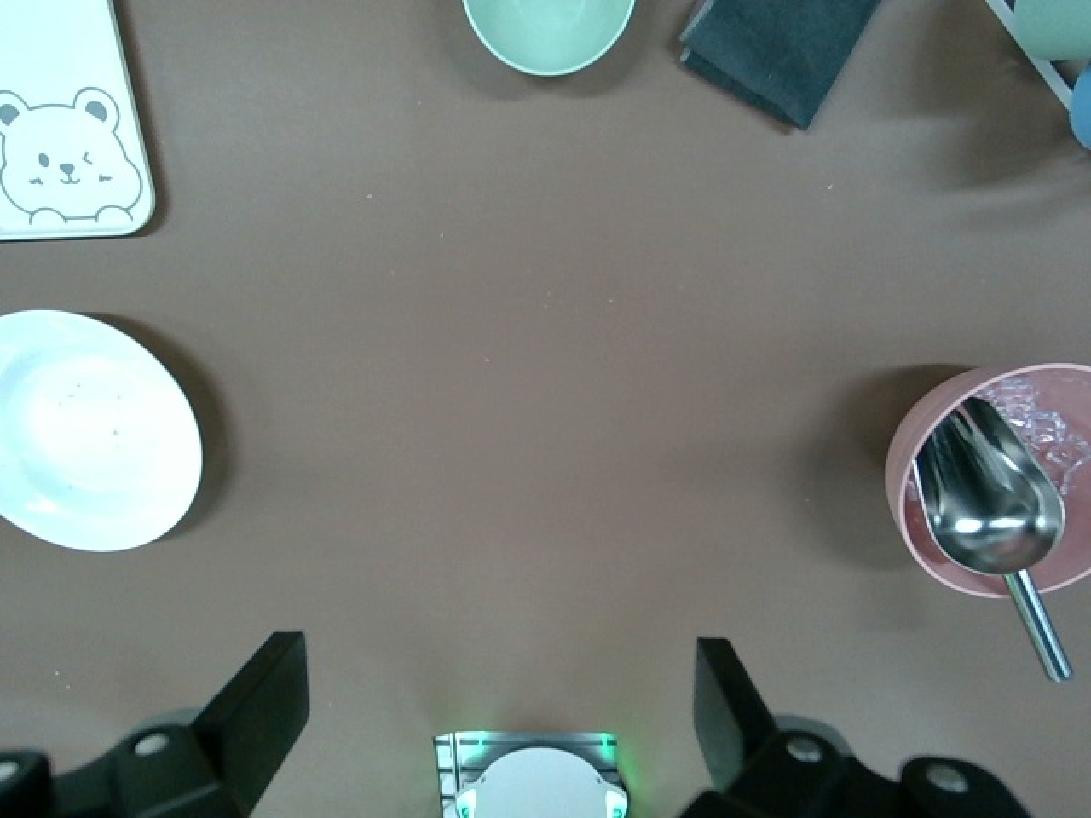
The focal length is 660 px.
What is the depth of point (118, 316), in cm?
57.2
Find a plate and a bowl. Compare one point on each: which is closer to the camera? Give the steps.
Plate: at (99, 438), depth ≈ 60.3 cm
Bowl: at (548, 38), depth ≈ 48.5 cm
Comparison: 48.5 < 60.3
Answer: bowl
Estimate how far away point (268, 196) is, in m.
0.538
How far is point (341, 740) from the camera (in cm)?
71.7
